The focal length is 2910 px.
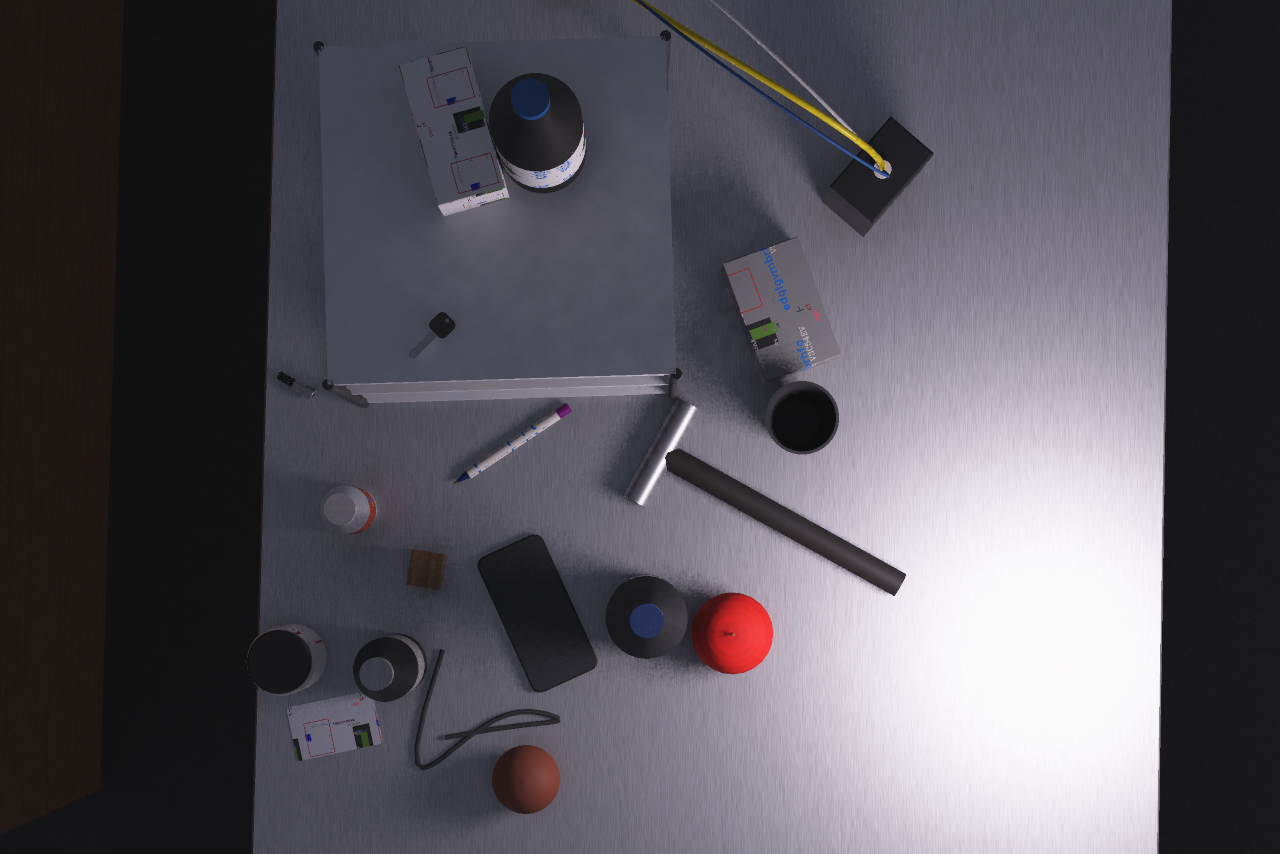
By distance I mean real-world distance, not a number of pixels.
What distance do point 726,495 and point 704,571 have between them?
8.1 centimetres

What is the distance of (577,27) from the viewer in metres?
2.901

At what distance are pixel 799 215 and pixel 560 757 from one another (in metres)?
0.586

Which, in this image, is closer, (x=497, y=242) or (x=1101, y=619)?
(x=497, y=242)

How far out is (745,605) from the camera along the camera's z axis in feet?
9.237

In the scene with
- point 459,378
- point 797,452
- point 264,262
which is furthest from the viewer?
point 264,262

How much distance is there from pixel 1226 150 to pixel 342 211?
1604 mm

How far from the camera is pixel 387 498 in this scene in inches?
113.45

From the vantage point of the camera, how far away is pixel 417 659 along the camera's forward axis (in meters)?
2.763

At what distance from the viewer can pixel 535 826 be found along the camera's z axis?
286.9 centimetres

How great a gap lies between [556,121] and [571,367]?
0.292 metres

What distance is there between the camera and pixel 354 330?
2550 mm

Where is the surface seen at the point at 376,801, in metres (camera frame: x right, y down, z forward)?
(-0.260, 0.369, 2.870)

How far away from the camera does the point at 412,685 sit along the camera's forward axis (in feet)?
8.978

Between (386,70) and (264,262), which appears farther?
(264,262)

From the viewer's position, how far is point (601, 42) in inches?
100.79

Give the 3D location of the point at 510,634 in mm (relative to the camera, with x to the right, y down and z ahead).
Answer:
(-127, 204, 2868)

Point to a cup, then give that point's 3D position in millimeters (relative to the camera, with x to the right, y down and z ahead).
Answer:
(802,417), at (161, -9, 2881)
